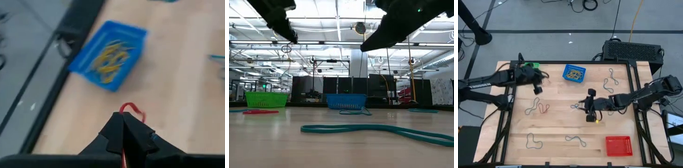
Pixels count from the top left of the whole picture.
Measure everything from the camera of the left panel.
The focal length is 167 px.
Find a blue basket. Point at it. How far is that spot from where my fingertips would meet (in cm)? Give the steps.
Where the fingertips would meet: at (122, 122), depth ≈ 11.0 cm
Blue basket: at (108, 54), depth ≈ 40.6 cm
Ahead = object depth - fingertip depth = 40.6 - 11.0 = 29.6 cm
Right of the fingertips ≈ -0.7 cm
Down from the fingertips ≈ -11.7 cm
Total distance = sqrt(ahead^2 + right^2 + down^2) = sqrt(29.6^2 + (-0.7)^2 + (-11.7)^2) = 31.8 cm
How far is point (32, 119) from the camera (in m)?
1.447
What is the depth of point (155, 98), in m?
0.336
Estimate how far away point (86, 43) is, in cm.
45.9
